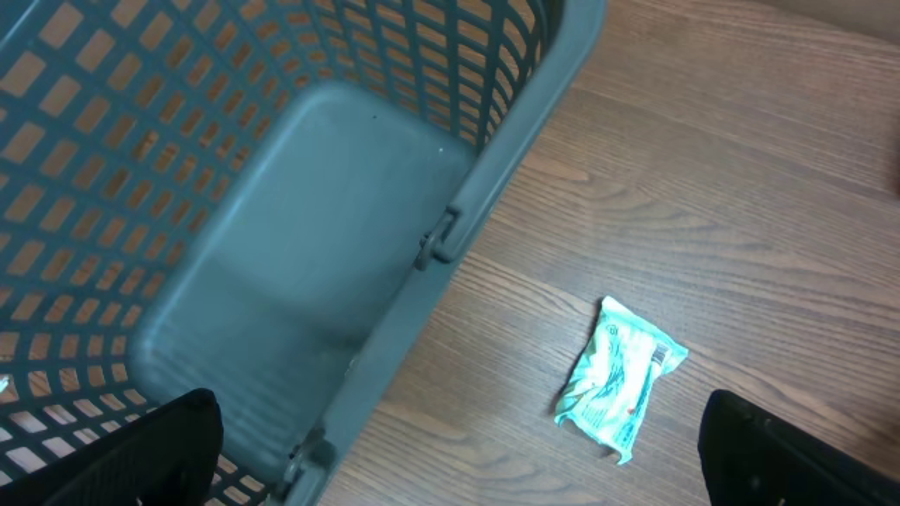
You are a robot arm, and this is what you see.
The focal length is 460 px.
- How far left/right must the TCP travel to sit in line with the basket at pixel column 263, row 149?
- Left by 8 inches
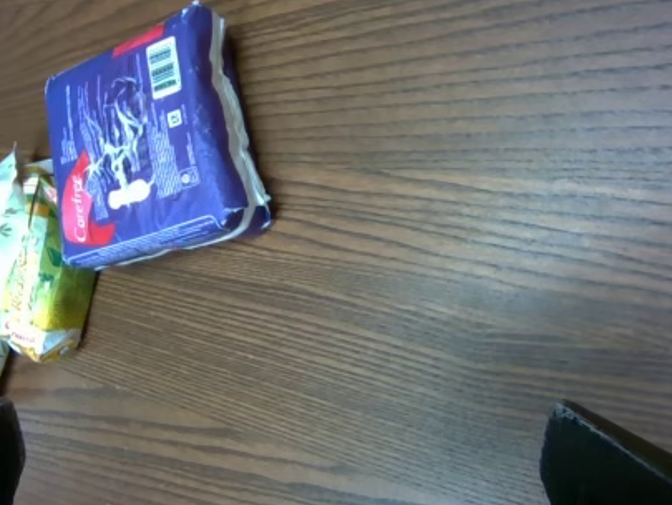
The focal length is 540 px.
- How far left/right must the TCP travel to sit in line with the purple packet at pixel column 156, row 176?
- Left by 3 inches
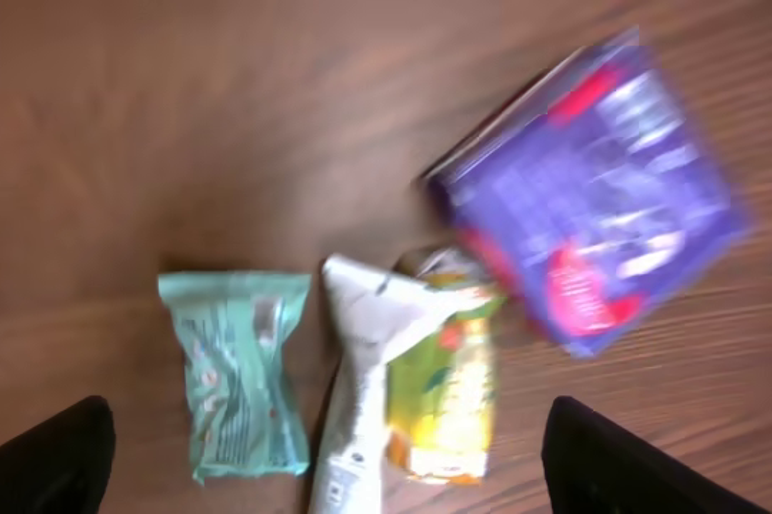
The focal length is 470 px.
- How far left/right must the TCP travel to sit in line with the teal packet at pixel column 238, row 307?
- Left by 2 inches
